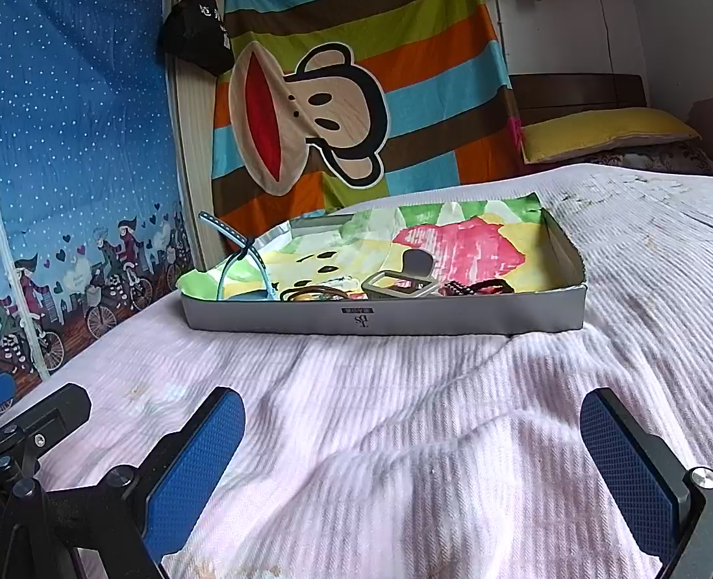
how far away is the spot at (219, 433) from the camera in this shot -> The distance between the lens and the spot at (219, 433) is 10.1 centimeters.
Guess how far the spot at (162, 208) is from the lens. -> From where the picture was taken, the spot at (162, 208) is about 115.7 centimeters away.
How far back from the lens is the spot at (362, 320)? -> The estimated depth of the spot at (362, 320) from the camera is 29.2 centimeters.
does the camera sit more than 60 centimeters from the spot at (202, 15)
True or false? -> true
